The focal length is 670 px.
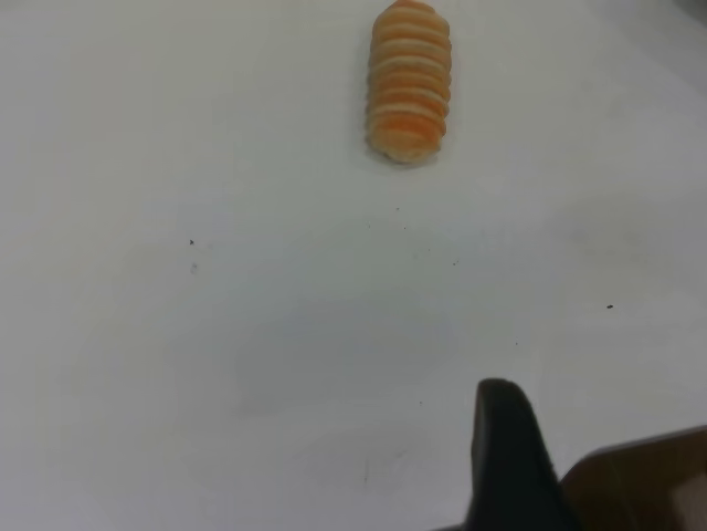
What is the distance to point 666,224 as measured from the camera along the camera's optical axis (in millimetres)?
483

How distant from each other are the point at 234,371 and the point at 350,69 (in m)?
0.273

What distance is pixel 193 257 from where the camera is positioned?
19.39 inches

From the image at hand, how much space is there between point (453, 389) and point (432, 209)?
138 mm

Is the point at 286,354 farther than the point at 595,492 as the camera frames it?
Yes

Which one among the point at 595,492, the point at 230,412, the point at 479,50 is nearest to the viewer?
the point at 595,492

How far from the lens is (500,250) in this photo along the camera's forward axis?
18.90 inches

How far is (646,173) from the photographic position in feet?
1.649

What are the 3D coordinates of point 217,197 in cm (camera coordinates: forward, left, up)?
(51.5, 10.9, 5.8)

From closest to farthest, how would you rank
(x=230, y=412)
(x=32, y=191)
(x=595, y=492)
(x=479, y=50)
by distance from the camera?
1. (x=595, y=492)
2. (x=230, y=412)
3. (x=32, y=191)
4. (x=479, y=50)

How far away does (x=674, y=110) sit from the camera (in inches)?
20.75

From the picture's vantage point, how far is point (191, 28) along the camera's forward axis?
1.959ft

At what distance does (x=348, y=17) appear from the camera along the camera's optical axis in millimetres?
593

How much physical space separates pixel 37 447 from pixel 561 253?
1.218 ft

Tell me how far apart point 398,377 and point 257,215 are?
0.538 feet

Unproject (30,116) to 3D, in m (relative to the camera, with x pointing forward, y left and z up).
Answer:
(0.562, 0.272, 0.129)

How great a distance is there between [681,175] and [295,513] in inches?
14.19

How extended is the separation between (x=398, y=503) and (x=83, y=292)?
264mm

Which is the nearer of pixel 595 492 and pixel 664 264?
pixel 595 492

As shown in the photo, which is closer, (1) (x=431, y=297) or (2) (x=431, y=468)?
(2) (x=431, y=468)

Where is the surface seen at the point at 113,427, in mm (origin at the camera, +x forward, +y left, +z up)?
(438, 159, -99)

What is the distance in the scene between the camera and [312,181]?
517 mm

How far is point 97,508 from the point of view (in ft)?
1.365
